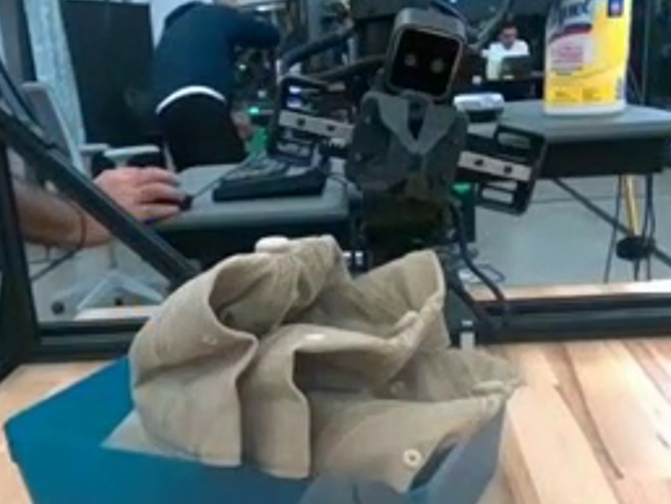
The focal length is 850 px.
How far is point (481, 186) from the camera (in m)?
0.576
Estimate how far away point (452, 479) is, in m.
0.413
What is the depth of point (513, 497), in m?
0.496
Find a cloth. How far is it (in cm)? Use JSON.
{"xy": [306, 382], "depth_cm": 40.5}
